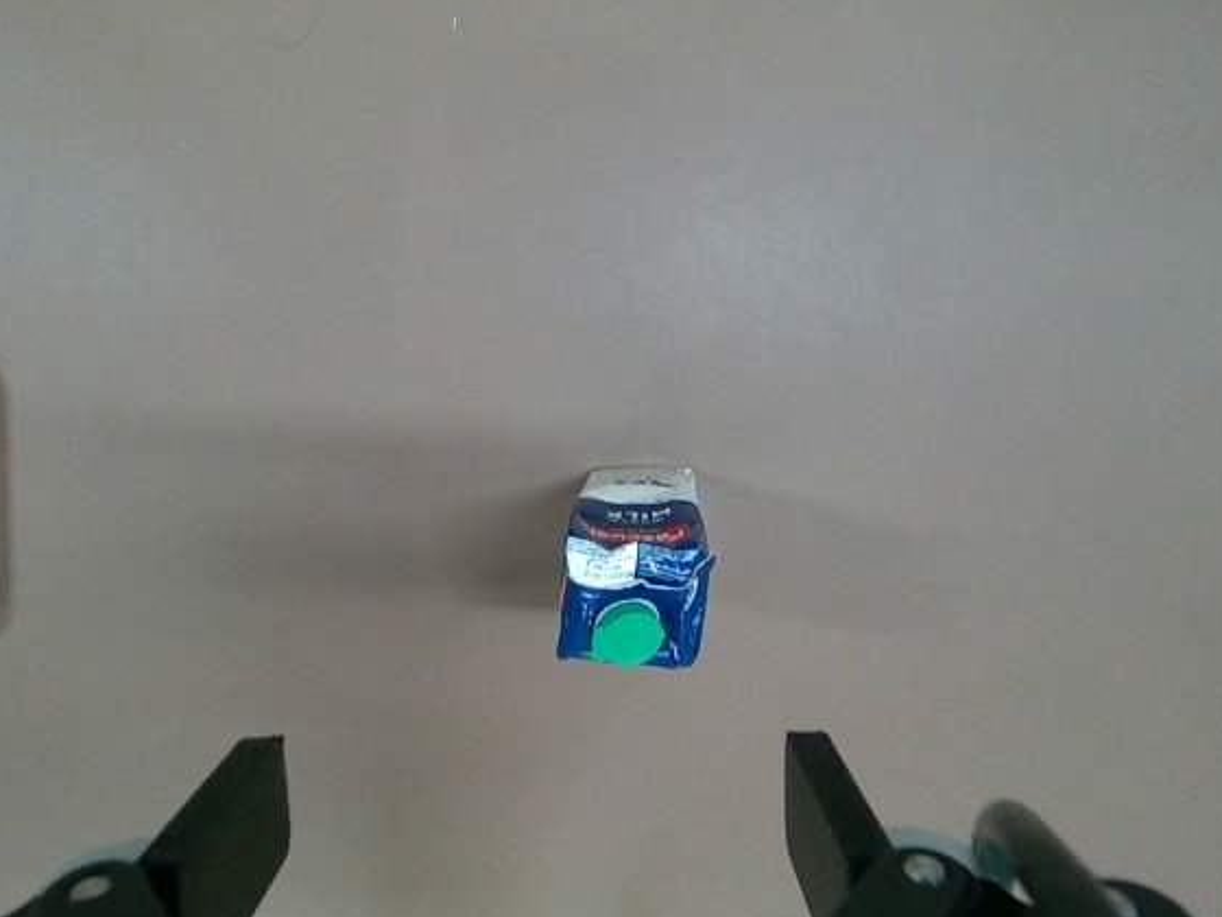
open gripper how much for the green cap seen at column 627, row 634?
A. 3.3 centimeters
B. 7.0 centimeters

A

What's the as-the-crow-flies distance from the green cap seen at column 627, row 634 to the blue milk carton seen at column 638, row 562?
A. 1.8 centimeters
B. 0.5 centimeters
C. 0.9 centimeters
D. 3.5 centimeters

D

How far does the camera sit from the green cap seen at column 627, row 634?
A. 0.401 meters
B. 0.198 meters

A

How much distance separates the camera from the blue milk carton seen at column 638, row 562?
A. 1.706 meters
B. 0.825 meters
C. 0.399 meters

C

